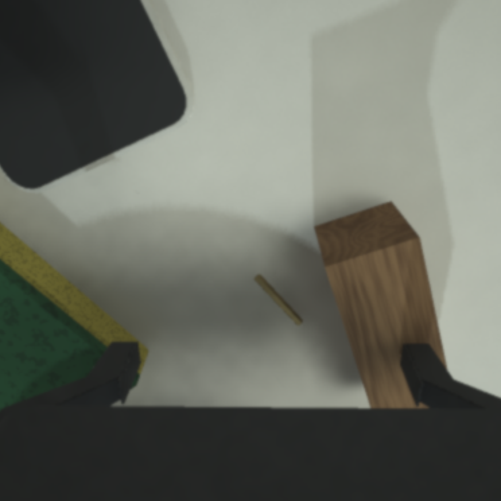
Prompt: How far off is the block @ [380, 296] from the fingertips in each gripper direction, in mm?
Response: To get to the block @ [380, 296]: 38 mm right, 23 mm up and 1 mm forward.

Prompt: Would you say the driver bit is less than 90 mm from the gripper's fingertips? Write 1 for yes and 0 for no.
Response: 1

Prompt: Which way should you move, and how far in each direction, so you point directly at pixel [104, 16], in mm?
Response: Move 52 mm left and 108 mm up.

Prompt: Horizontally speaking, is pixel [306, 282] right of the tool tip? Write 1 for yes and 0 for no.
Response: 1

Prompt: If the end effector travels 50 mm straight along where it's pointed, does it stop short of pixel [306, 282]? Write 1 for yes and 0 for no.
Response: 0

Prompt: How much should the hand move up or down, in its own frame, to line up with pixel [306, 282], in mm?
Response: Move 9 mm up.

